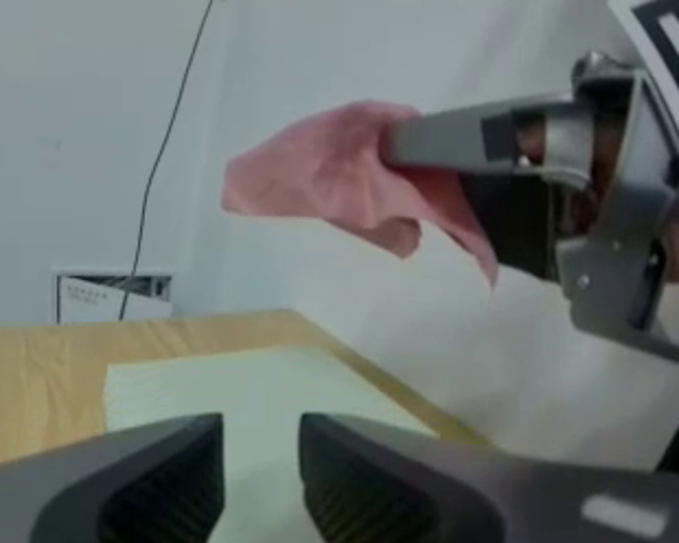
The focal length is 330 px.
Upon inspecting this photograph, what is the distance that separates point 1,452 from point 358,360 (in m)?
0.46

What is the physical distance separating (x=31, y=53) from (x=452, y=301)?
0.85 metres

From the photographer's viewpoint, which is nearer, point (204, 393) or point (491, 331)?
point (204, 393)

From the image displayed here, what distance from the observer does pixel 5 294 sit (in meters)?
0.49

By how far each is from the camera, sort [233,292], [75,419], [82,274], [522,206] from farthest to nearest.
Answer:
1. [233,292]
2. [82,274]
3. [75,419]
4. [522,206]

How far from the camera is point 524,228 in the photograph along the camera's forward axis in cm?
17.7

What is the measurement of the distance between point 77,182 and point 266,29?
0.58 m

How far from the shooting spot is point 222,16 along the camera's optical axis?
628 mm

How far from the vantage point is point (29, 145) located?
0.44 meters

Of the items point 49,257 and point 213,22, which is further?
point 213,22

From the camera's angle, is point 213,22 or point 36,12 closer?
point 36,12

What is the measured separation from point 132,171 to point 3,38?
0.40 metres

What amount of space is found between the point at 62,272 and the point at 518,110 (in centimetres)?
82.4

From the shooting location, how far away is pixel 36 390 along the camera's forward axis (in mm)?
227

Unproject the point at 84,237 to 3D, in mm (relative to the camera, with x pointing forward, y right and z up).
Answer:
(586, -559, 71)

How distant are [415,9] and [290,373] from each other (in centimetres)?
56.3

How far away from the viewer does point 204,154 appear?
711mm

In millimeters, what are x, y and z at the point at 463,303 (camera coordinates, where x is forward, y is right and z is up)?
(419, 155, -40)

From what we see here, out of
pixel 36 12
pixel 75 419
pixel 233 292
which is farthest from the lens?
pixel 233 292

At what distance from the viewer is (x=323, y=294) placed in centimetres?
58.4

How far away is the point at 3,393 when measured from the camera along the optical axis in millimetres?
202

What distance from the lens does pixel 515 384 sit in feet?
1.23

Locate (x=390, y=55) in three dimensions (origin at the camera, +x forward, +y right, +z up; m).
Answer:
(0.489, 0.099, 0.347)
